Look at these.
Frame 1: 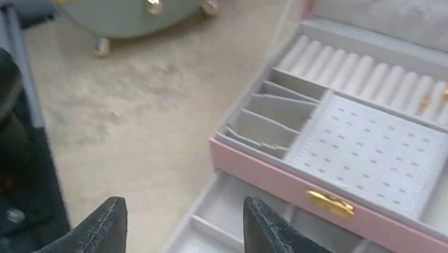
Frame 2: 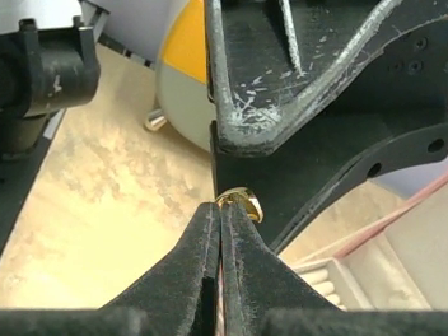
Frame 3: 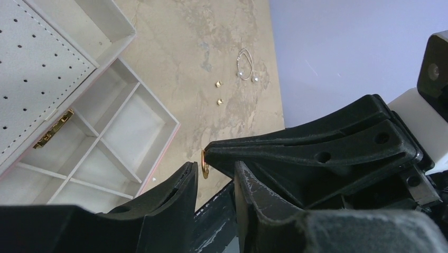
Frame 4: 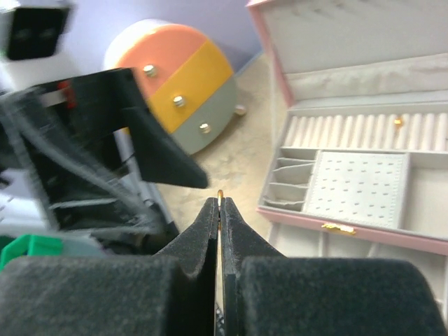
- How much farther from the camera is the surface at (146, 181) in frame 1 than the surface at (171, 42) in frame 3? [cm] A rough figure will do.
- 12 cm.
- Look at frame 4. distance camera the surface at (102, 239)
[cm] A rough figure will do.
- 47 cm.
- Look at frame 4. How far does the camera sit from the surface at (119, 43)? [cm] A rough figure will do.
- 55 cm.
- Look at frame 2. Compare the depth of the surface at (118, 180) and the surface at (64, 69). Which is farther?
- The surface at (118, 180).
